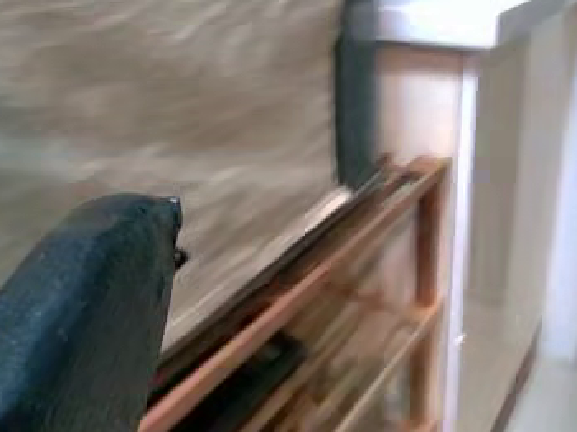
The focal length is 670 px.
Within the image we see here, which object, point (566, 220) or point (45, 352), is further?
point (566, 220)

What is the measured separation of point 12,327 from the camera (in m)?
0.066

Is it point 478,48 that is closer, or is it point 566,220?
point 478,48

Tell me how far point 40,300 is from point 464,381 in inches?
34.25

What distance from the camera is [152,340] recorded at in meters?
0.095

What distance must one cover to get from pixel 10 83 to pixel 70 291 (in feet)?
0.835

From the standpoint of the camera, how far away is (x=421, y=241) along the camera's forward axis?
2.467 feet

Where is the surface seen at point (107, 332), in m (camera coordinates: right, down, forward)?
(-0.020, 0.012, 0.076)

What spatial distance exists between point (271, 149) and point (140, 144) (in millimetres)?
118

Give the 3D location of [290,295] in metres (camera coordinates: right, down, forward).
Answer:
(0.001, 0.058, 0.504)

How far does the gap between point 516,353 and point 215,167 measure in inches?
31.21

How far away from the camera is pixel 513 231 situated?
895mm

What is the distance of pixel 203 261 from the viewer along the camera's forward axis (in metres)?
0.428

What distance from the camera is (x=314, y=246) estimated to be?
56.2cm

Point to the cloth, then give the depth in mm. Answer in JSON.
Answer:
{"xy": [79, 9], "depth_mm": 310}

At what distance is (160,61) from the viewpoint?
0.357m

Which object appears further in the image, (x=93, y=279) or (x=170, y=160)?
(x=170, y=160)

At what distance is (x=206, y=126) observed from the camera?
40.0 centimetres
